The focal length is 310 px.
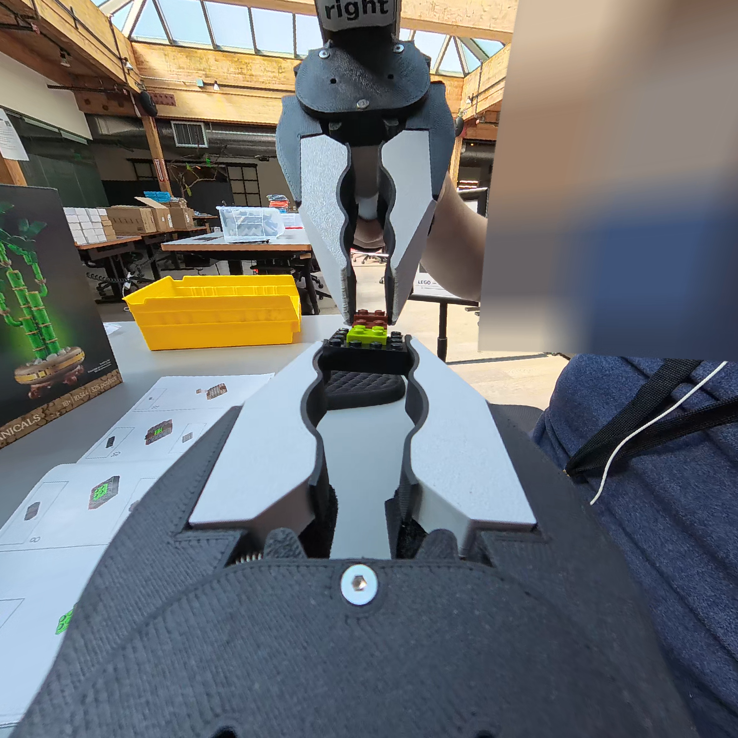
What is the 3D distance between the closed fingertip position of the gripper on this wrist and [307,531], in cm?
18.7

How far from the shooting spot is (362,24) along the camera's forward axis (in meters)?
0.164

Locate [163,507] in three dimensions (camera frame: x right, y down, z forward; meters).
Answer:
(-0.044, 0.029, 0.066)

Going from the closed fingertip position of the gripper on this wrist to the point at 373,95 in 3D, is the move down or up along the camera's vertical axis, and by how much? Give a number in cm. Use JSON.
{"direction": "up", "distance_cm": 12.8}

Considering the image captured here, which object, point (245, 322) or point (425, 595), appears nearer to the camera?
point (425, 595)

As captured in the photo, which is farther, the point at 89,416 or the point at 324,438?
the point at 89,416

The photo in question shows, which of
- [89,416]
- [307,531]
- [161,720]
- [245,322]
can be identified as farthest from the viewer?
[245,322]

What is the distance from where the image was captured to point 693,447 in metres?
0.194

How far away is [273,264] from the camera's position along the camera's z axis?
6.117ft

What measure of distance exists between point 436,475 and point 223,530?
0.153 feet

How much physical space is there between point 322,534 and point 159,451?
21.7 centimetres

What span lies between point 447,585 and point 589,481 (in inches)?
10.12

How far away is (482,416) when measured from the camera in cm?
8.9

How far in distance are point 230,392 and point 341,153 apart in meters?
0.386

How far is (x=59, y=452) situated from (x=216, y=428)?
39.8cm

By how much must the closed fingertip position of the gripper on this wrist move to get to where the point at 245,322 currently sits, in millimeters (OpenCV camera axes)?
(-235, -75, 438)

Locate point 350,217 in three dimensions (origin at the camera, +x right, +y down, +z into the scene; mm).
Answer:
(-11, -87, 178)

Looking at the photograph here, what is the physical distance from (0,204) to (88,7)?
788.0 cm

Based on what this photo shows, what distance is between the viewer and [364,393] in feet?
1.416

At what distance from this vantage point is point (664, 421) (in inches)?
8.03

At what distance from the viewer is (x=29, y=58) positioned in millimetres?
4847

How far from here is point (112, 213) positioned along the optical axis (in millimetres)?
3397

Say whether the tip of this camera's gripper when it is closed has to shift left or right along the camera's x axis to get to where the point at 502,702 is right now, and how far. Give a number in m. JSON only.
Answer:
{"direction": "right", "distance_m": 0.017}

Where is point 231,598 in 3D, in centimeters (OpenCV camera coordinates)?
(-2.2, 3.6, 4.9)

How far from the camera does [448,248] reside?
1.101ft

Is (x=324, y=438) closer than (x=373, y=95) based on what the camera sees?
No

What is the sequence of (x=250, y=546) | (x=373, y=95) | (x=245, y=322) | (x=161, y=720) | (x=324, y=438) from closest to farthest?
(x=161, y=720), (x=250, y=546), (x=373, y=95), (x=324, y=438), (x=245, y=322)
